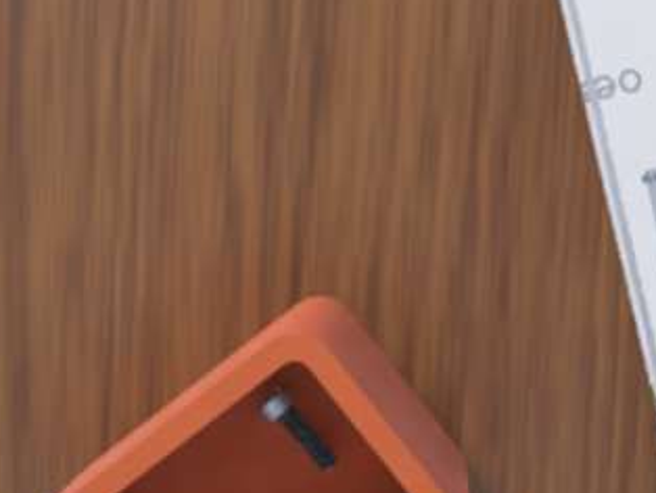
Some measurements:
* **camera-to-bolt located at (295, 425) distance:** 0.261 m.
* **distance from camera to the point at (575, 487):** 0.267 m.
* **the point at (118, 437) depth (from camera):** 0.279 m.
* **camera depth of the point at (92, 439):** 0.280 m.
